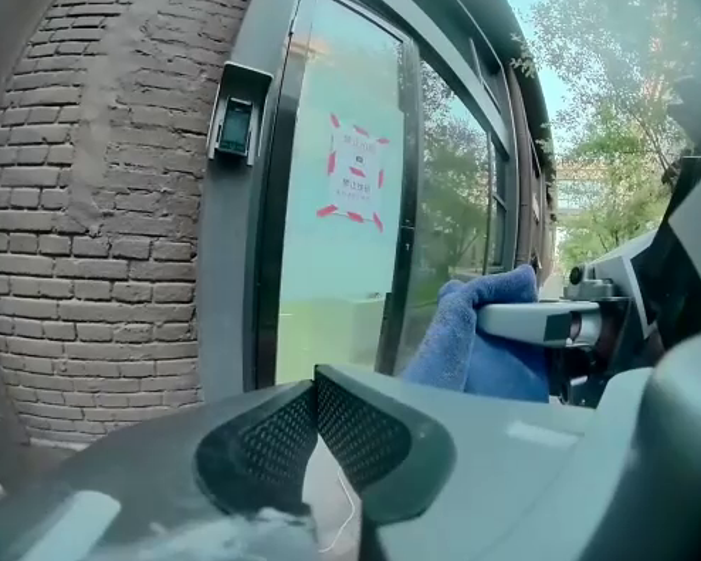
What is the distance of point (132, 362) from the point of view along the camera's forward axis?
0.445 meters

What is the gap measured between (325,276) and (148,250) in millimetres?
668

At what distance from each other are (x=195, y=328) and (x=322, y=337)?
0.560m

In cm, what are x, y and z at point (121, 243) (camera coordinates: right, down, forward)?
(-62.6, -9.1, 38.6)

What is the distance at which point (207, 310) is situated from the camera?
49.2 centimetres

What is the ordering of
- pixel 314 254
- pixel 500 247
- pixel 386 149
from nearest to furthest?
pixel 314 254, pixel 386 149, pixel 500 247

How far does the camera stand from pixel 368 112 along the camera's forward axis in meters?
0.900

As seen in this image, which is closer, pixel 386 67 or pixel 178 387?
pixel 178 387

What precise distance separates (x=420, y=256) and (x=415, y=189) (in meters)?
0.403

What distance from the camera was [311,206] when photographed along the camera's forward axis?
822 millimetres

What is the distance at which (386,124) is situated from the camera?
977mm

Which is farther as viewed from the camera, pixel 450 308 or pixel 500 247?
pixel 500 247

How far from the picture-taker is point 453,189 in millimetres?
1531

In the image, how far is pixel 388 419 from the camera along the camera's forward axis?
0.226 feet

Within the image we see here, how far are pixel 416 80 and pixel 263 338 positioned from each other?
1.738 metres

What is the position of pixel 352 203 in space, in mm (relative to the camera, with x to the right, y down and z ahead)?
(15, -347, 938)

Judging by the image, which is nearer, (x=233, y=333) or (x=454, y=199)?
(x=233, y=333)

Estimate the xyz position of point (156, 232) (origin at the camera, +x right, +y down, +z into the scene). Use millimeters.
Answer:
(-543, -130, 448)

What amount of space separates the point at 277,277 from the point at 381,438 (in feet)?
2.555

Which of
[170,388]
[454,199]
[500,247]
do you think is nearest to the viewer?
[170,388]

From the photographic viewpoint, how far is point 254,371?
2.602 feet

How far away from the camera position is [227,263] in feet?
1.655

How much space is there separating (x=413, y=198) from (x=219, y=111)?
103.5 centimetres
